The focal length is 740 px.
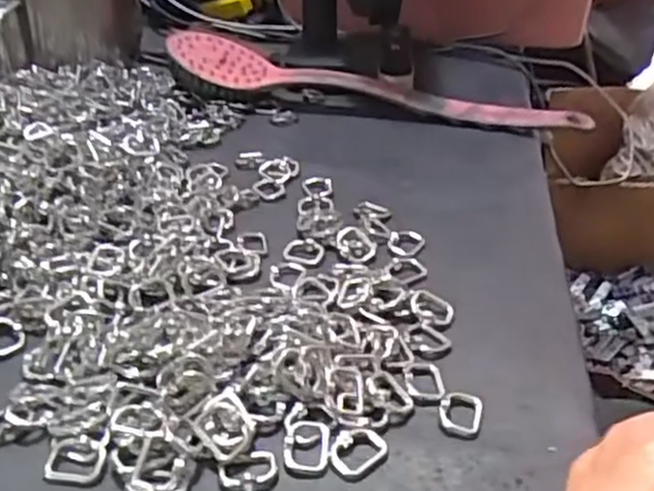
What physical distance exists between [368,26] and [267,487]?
0.442 m

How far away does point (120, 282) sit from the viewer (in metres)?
0.359

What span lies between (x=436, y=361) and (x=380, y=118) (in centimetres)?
27.4

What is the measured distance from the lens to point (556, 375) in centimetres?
32.2

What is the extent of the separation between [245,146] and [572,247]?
1.152 ft

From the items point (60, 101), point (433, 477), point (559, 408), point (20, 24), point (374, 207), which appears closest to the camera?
point (433, 477)

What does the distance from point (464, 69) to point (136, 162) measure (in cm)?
35.1

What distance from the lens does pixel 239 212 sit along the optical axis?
438 millimetres

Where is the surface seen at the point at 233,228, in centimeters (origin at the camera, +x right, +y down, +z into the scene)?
(-5.3, -1.0, 42.0)

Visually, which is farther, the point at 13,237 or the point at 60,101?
the point at 60,101

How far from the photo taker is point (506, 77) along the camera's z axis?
68.2 centimetres

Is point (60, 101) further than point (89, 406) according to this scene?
Yes

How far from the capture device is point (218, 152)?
0.508 m

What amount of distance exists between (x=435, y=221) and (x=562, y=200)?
0.268 m

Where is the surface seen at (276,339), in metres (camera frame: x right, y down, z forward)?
(-0.021, 0.040, 0.318)

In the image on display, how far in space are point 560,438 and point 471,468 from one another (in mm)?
41

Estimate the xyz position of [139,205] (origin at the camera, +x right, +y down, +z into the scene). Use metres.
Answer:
(-0.106, -0.023, 0.422)

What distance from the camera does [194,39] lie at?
57.3cm

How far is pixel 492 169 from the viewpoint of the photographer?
48.6cm

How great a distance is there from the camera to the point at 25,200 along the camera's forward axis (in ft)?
1.312

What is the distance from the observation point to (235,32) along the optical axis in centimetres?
72.4

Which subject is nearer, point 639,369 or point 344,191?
point 344,191

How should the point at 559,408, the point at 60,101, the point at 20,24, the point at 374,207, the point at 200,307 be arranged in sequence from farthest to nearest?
the point at 20,24, the point at 60,101, the point at 374,207, the point at 200,307, the point at 559,408
